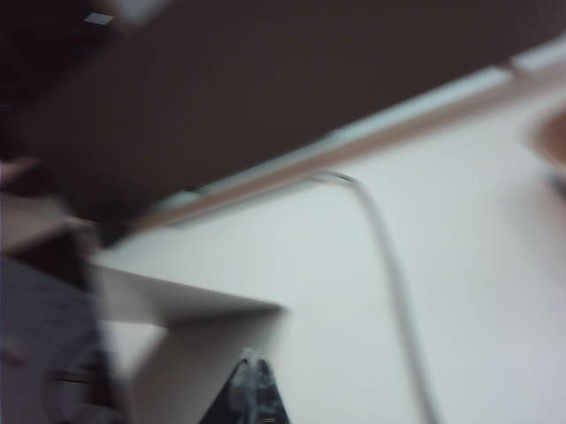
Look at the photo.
camera distance the spot at (317,32) minus the spot at (518,221) (mm):
275
deeper of the spot at (447,49) and the spot at (111,261):
spot at (111,261)
the spot at (299,163) range from camera (mm):
764
the spot at (286,218) range from camera (mm):
598
the spot at (236,337) depth (mm):
418
distance between the spot at (447,49) and the spot at (111,261) (mm):
782
